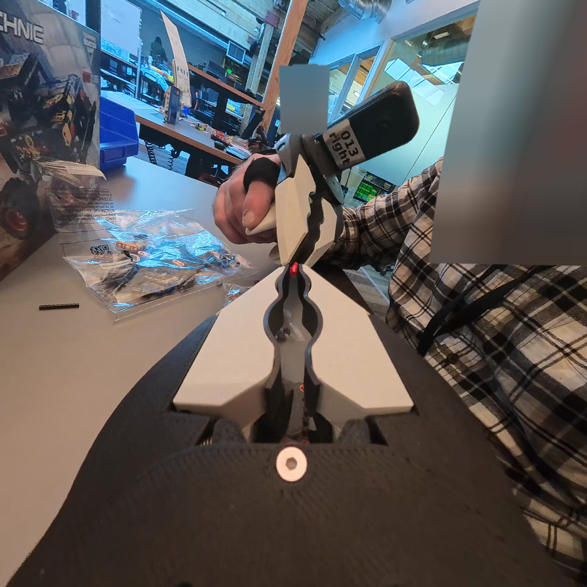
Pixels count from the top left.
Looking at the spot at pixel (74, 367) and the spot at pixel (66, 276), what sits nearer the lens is the spot at pixel (74, 367).
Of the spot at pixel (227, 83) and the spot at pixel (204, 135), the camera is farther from the spot at pixel (227, 83).
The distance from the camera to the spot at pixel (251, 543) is 40 millimeters.
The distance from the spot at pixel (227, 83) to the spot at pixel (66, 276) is 2809 millimeters.
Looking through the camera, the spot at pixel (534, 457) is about 211 millimeters away.
